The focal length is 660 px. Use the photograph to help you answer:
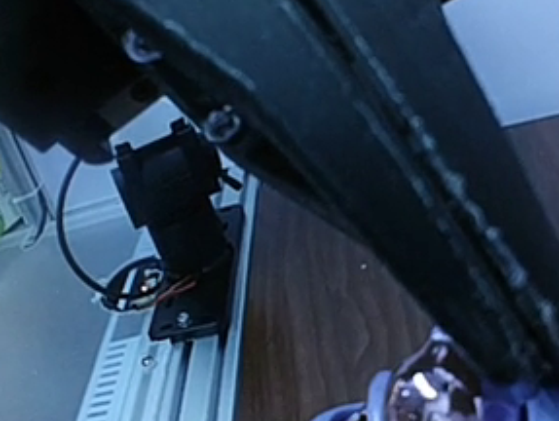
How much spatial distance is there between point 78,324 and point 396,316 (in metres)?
0.30

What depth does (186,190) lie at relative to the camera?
543 mm

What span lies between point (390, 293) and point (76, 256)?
37.9 cm

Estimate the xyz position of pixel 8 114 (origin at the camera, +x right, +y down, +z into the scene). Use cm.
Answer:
(-4.6, -1.6, 10.4)

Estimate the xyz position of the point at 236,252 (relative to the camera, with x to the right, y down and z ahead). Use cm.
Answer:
(-4.0, 3.8, 60.9)

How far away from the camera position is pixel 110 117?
120 mm

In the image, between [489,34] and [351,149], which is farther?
[489,34]

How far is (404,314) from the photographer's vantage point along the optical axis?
47.0 cm

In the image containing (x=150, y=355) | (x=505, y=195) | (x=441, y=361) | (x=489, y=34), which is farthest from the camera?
(x=489, y=34)

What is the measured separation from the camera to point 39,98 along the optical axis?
10.5 cm

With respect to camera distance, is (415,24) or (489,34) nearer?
(415,24)

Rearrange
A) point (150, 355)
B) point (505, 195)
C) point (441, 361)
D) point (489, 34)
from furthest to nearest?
point (489, 34), point (150, 355), point (441, 361), point (505, 195)

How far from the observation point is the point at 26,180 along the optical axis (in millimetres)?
793

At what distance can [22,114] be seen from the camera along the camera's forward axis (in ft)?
0.35

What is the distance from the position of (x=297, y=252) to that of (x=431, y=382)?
512 millimetres

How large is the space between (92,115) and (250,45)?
0.07m

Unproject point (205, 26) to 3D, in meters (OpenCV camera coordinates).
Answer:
(-0.007, -0.017, 0.058)

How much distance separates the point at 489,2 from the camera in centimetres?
67.4

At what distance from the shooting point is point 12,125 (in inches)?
4.23

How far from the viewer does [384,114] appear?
55 millimetres

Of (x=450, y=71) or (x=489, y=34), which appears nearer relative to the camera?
(x=450, y=71)

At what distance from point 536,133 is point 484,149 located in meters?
0.66

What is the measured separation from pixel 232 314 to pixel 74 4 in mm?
457
